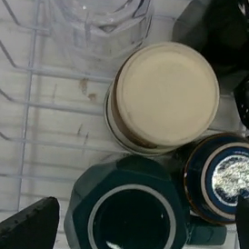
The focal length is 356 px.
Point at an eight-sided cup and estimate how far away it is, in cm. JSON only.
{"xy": [129, 229], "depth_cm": 18.7}
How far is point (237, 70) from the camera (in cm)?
23.4
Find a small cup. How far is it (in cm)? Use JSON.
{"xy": [228, 177], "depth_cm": 23.1}
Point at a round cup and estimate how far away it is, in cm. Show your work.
Position in the image: (164, 96)
Opposite edges: (139, 51), (182, 145)
Size in pixels = √((182 − 139)² + (145 − 51)²) = 103 px
Actual size ≈ 6.3 cm
Distance = focal length × actual size / size in pixels = 356 × 6.3 / 103 = 21.8 cm
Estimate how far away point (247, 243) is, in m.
0.125
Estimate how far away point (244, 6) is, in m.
0.195
